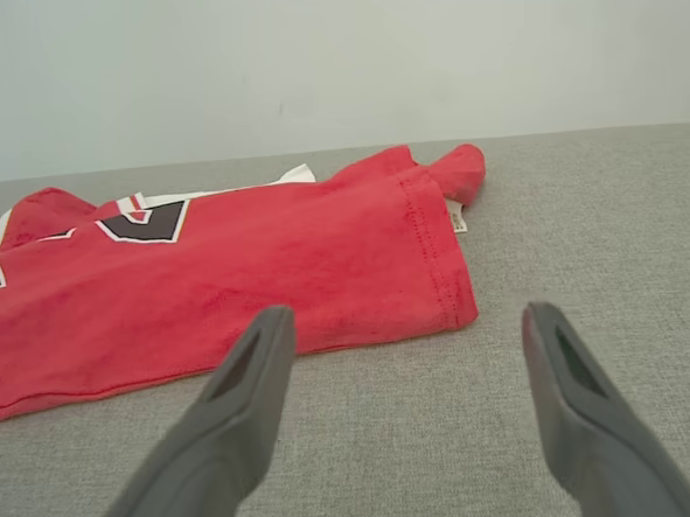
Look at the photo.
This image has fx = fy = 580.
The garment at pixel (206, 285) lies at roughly 277 millimetres from the camera.
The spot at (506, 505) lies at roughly 191 millimetres from the camera.
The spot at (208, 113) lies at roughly 704 millimetres from the camera.
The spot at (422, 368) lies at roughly 247 millimetres from the camera.
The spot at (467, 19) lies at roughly 622 millimetres from the camera.
